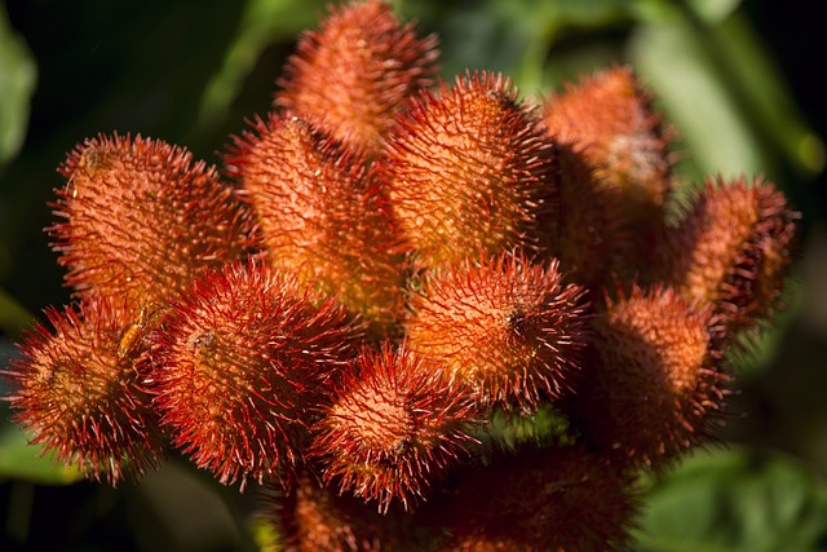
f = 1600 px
Prompt: Can I get the width of the red spiky seed pod at x=247, y=370 (inches)?
Response: about 1.4 inches

Prompt: Range to the red spiky seed pod at x=247, y=370 (inches)?
Response: about 10.7 inches

